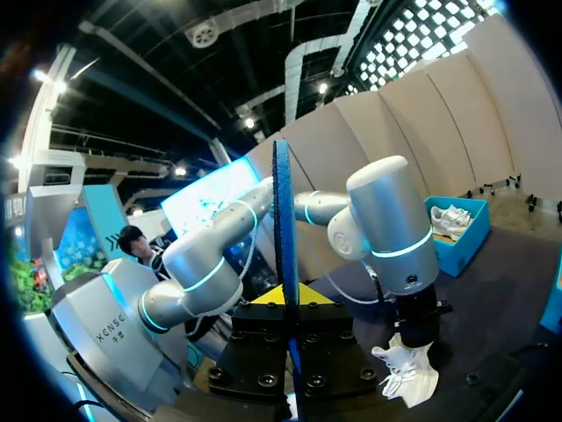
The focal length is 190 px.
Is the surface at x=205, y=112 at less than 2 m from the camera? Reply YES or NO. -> NO
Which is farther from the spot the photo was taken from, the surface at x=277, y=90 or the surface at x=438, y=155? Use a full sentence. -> Of the surface at x=277, y=90 and the surface at x=438, y=155, the one sitting further away is the surface at x=277, y=90.
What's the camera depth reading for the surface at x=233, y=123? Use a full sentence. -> The surface at x=233, y=123 is at a depth of 5.24 m.
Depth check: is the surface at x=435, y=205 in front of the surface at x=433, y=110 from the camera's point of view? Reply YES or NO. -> YES
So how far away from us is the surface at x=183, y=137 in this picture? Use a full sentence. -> The camera sees the surface at x=183, y=137 at a depth of 4.66 m.
